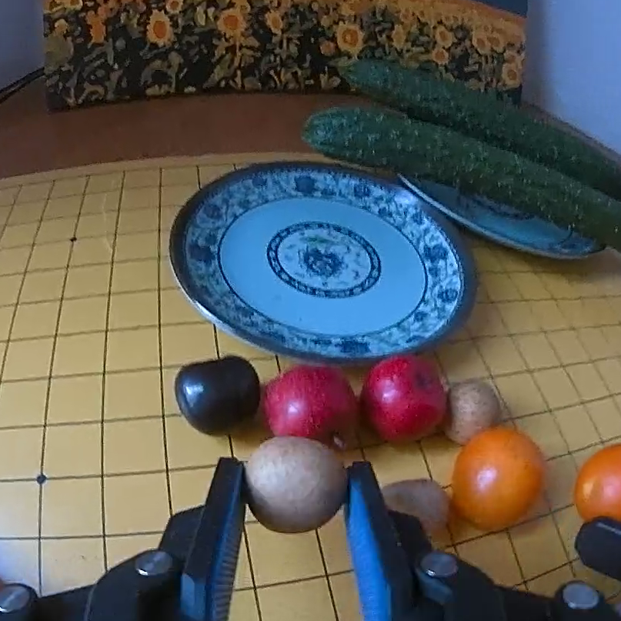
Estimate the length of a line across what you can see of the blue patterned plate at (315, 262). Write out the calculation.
Real size ≈ 14.5 cm
Edge pixels: (172, 231), (473, 295)
Size in pixels = √((473 − 172)² + (295 − 231)²) = 308 px
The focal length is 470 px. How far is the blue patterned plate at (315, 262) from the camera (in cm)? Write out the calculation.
Distance from the camera = focal length × real size ÷ size in pixels = 470 × 14.5 ÷ 308 = 22.1 cm
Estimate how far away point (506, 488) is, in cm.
13.5
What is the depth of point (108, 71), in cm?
32.8
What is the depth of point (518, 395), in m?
0.193
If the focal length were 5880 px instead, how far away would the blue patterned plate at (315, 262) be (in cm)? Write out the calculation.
Distance from the camera = focal length × real size ÷ size in pixels = 5880 × 14.5 ÷ 308 = 276.8 cm
